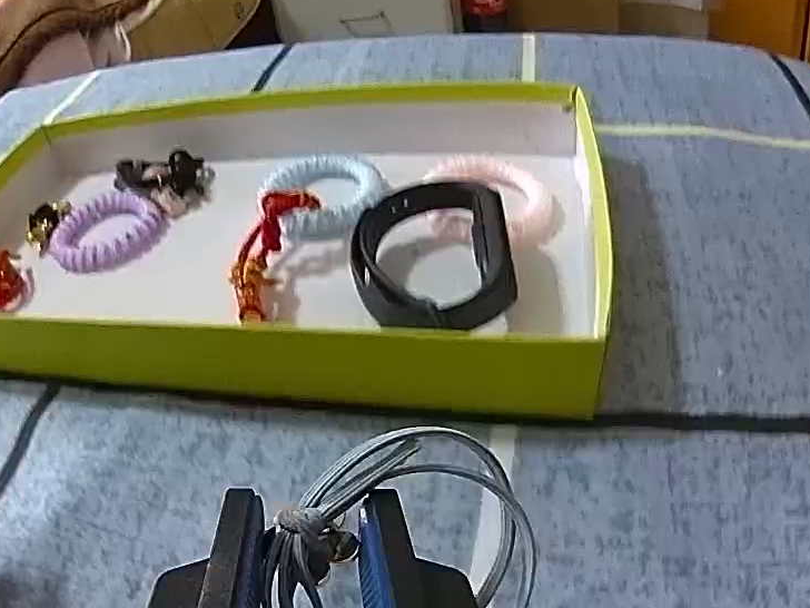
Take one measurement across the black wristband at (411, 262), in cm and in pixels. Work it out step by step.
True span ≈ 5.2 cm
Edge pixels: (353, 272), (510, 245)
Apparent span = √((510 - 353)² + (272 - 245)²) = 159 px
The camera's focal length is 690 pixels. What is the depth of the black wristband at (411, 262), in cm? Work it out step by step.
Depth = focal length · true span / apparent span = 690 · 5.2 / 159 = 22.6 cm
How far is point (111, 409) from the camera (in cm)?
22.2
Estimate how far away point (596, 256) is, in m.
0.196
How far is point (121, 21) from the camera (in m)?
1.008
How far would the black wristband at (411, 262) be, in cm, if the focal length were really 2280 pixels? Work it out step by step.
Depth = focal length · true span / apparent span = 2280 · 5.2 / 159 = 74.6 cm
